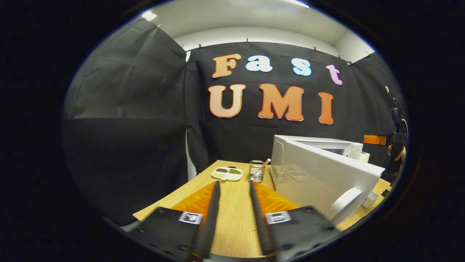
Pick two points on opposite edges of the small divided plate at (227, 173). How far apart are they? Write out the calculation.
True size ≈ 16.3 cm
Edge pixels: (211, 172), (242, 175)
Size in pixels = √((242 - 211)² + (175 - 172)²) = 31 px
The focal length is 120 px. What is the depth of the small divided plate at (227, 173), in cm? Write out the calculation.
Distance from the camera = focal length × true size / size in pixels = 120 × 16.3 / 31 = 63.1 cm
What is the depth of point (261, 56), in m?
0.826
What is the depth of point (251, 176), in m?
0.536
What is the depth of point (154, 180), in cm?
58.0
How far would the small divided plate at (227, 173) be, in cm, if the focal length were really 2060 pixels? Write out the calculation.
Distance from the camera = focal length × true size / size in pixels = 2060 × 16.3 / 31 = 1083.2 cm
